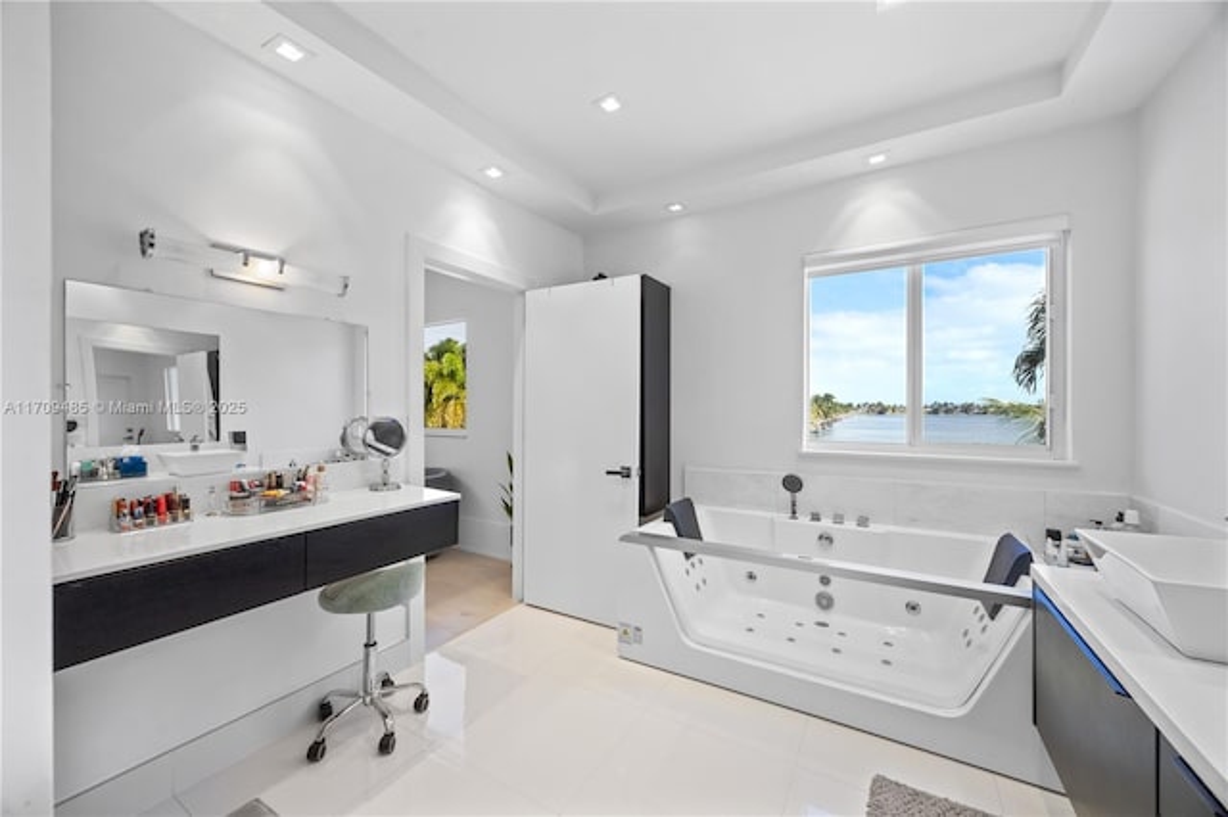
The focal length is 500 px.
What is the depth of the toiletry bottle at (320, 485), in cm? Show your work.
Edge pixels: (321, 463), (319, 502)
Physical size ≈ 16.8 cm
Size in pixels = √((321 − 319)² + (502 − 463)²) = 39 px
Depth = focal length × physical size ÷ size in pixels = 500 × 16.8 ÷ 39 = 215.4 cm
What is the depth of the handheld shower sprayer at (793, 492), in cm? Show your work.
Edge pixels: (787, 473), (798, 518)
Physical size ≈ 28.2 cm
Size in pixels = √((798 − 787)² + (518 − 473)²) = 46 px
Depth = focal length × physical size ÷ size in pixels = 500 × 28.2 ÷ 46 = 306.5 cm
